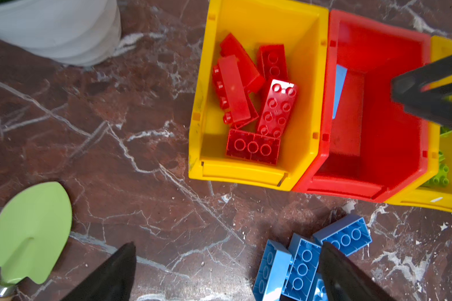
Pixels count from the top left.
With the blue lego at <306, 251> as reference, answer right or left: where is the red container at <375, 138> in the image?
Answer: Right
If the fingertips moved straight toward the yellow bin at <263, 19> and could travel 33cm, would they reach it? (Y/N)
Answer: Y
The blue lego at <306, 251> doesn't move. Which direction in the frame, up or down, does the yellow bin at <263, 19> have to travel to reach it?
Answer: Down
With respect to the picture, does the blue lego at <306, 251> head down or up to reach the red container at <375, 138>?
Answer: Up
